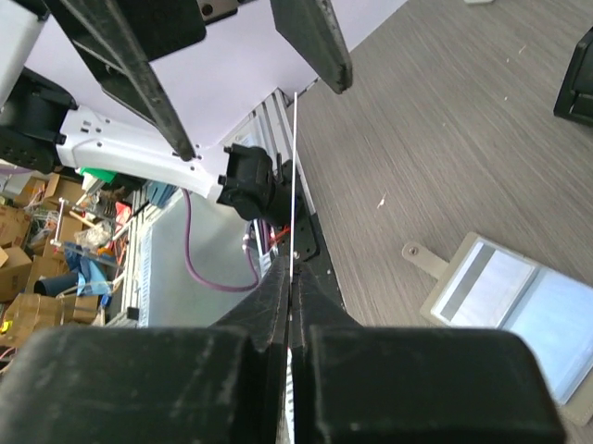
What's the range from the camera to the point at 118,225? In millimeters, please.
~3002 millimeters
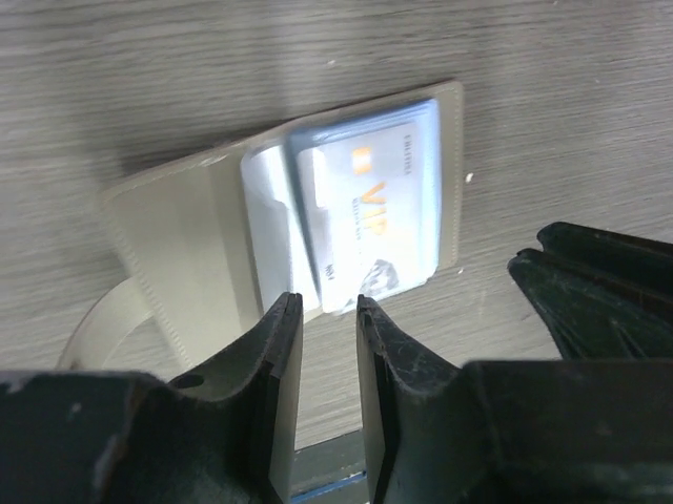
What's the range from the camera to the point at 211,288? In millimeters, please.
~183 millimeters
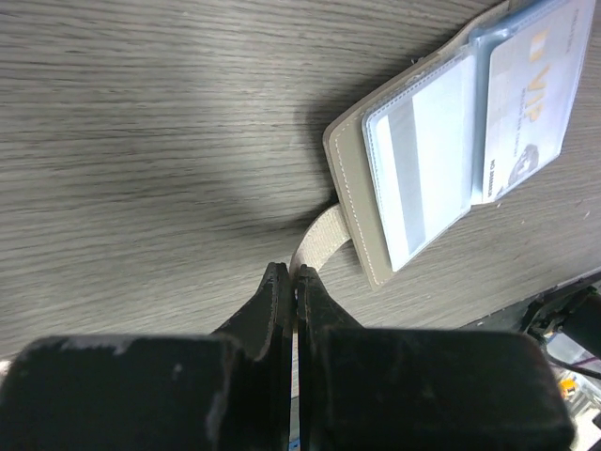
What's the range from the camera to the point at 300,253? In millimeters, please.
~152 millimeters
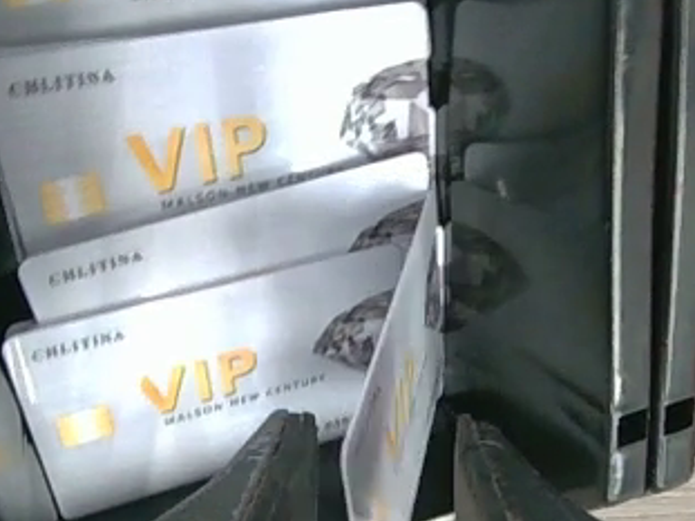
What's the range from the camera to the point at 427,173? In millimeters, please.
~196 millimeters
